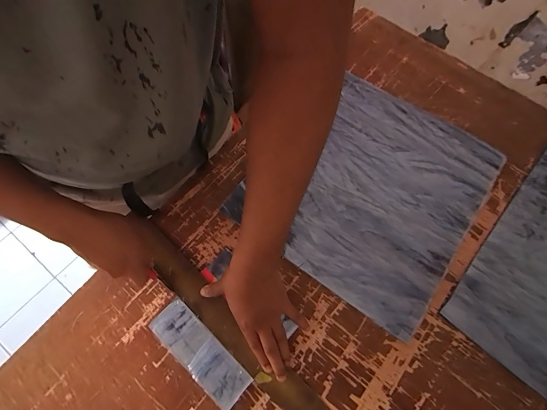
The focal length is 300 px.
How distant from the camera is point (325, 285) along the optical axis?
1.633 feet

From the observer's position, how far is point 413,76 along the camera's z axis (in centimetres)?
65.6

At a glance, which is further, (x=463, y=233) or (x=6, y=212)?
(x=463, y=233)

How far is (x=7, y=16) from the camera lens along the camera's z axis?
0.167 meters

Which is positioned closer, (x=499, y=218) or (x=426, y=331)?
(x=426, y=331)

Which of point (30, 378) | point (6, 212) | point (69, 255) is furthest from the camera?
point (69, 255)

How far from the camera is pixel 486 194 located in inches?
22.03

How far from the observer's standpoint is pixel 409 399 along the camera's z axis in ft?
1.484

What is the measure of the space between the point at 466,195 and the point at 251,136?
457mm

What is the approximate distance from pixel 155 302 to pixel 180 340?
0.242ft

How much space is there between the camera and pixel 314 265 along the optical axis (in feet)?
1.664

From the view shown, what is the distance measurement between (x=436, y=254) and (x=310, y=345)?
263 mm

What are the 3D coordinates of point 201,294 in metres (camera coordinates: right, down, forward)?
(-0.114, 0.141, 0.476)

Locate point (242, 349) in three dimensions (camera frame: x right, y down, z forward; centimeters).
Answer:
(-4.6, 21.8, 45.5)

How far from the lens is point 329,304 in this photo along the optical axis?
493 millimetres

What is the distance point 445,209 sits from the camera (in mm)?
544

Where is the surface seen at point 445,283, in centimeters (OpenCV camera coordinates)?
(28.7, 13.0, 50.4)

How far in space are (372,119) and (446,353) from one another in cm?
43.5

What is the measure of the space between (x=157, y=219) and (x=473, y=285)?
0.542 m

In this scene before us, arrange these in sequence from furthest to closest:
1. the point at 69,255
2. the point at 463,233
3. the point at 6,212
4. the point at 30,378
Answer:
1. the point at 69,255
2. the point at 463,233
3. the point at 30,378
4. the point at 6,212

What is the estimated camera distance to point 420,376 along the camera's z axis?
18.26 inches

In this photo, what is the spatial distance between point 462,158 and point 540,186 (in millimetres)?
150

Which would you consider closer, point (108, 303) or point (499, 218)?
point (108, 303)
